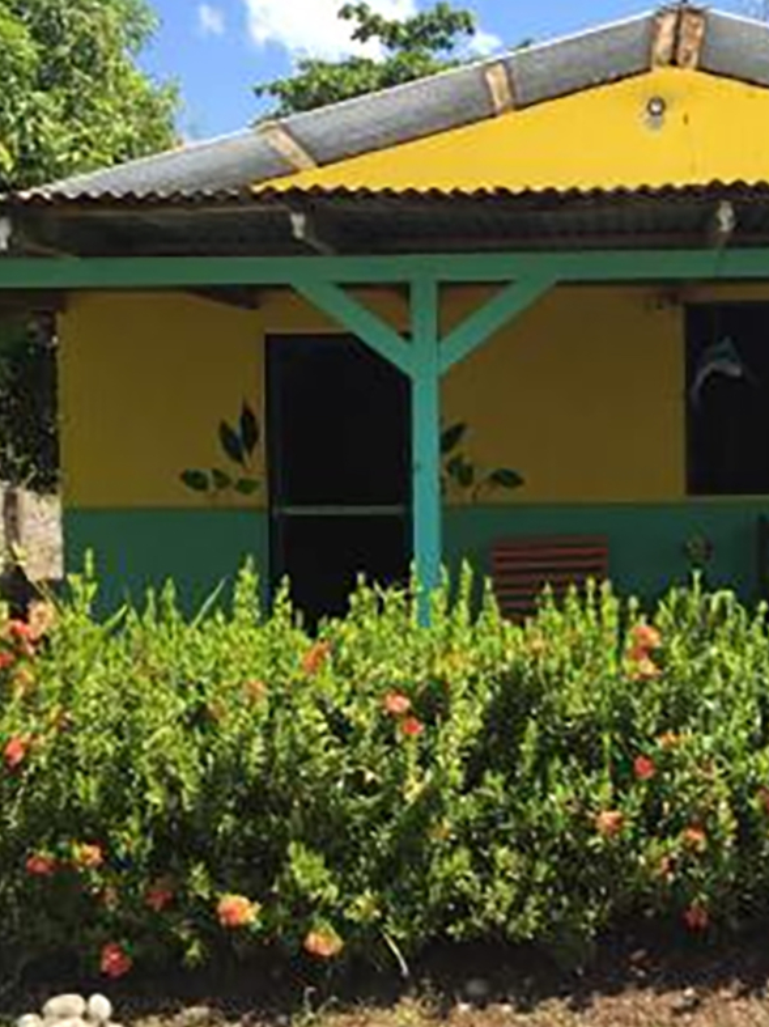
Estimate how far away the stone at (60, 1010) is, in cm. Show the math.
Endpoints: (40, 1014), (85, 1003)
Physical size ≈ 11.8 cm
Apparent size = √((85 − 40)² + (1014 − 1003)²) = 46 px
Focal length ≈ 1570 px
Distance = focal length × physical size / apparent size = 1570 × 11.8 / 46 = 402.7 cm
